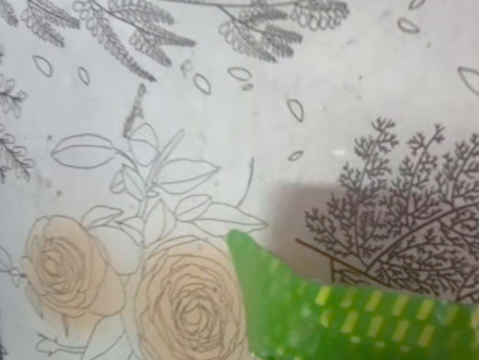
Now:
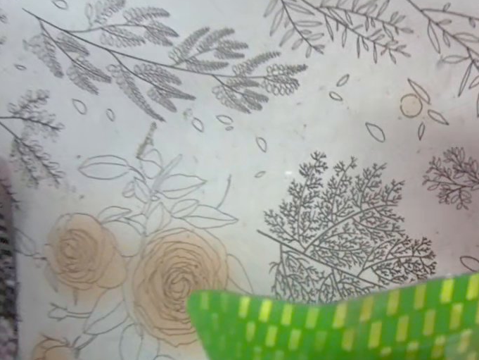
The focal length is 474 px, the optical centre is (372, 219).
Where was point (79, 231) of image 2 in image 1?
[60, 239]
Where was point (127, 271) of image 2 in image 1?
[126, 294]
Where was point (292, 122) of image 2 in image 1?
[340, 73]
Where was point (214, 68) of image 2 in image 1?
out of view
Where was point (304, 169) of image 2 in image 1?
[363, 146]
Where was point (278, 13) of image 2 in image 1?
out of view
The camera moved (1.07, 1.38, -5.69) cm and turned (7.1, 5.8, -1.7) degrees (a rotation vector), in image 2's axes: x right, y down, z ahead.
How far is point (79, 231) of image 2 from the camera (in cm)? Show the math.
In image 1: (60, 239)
Lens distortion: small
Without the rotation = (60, 239) rotated by (-7.1, -5.8, 1.7) degrees = (-20, 291)
Shift in x = -20 - 79 = -99 px
Pixels from centre = -20 - 372 = -392 px
Depth = (focal length · move right - pixels from centre · move ahead) / shift = (474 · 1.07 - (-392) · (-5.69)) / (-99) = (507.18 - 2230.48) / (-99) = -1723.3 / (-99) = 17.4 cm
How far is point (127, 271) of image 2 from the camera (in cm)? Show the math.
In image 1: (126, 294)
Lens distortion: small, but non-square pixels can throw off triangulation
Depth ≈ 17.2 cm
